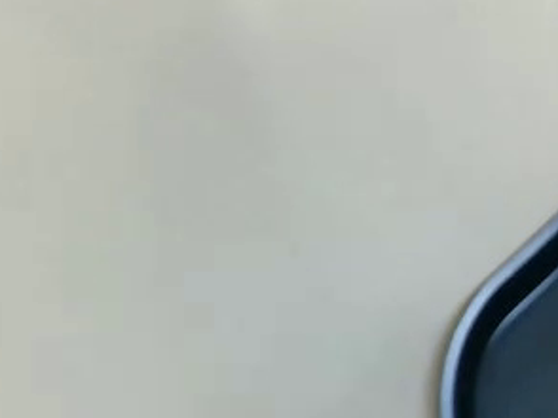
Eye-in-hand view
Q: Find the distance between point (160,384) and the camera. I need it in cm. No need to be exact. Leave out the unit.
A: 25
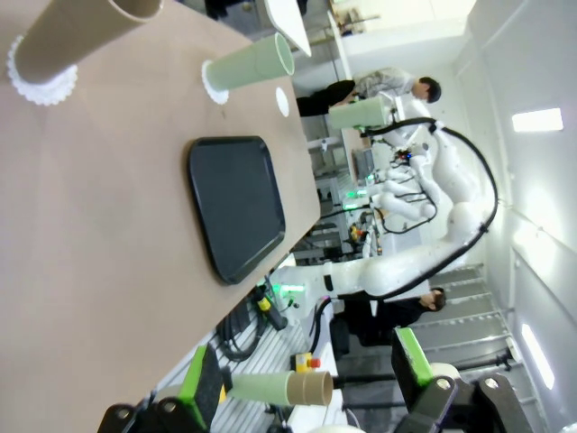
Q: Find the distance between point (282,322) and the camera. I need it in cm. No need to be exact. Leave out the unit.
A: 99
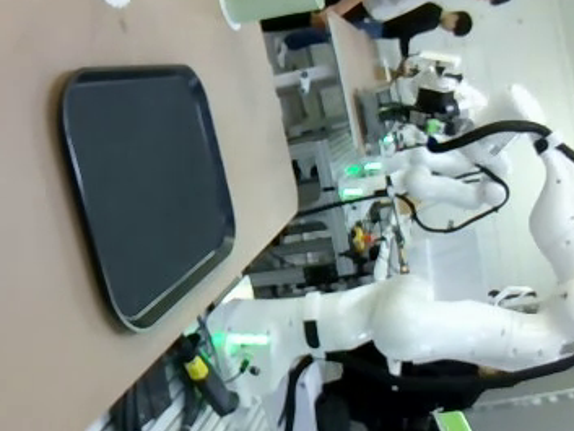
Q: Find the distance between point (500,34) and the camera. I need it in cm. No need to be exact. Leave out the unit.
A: 471
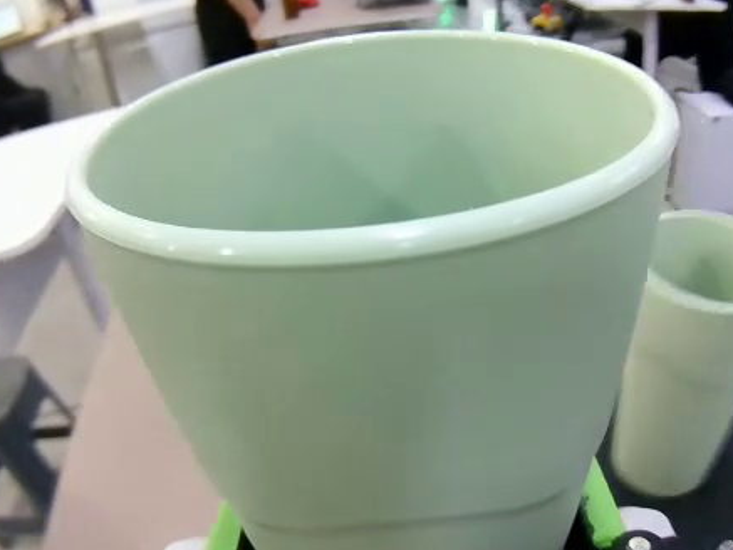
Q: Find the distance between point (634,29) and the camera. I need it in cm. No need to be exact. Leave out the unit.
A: 202
